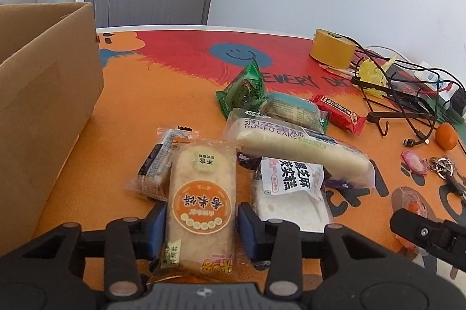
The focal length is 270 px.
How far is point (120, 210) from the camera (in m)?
0.17
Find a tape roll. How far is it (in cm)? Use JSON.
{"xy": [331, 49], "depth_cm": 41.0}
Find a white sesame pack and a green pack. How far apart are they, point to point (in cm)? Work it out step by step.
White sesame pack: at (291, 188), depth: about 16.3 cm
Green pack: at (243, 89), depth: about 24.3 cm
Difference across the image: about 7.9 cm
Depth difference = 24.3 - 16.3 = 8.0 cm
Total distance = sqrt(difference across the image^2 + depth difference^2) = sqrt(7.9^2 + 8.0^2) = 11.2 cm
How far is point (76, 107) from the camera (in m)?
0.17
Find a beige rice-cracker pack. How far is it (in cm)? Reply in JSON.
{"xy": [203, 192], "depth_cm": 13.5}
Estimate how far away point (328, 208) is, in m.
0.17
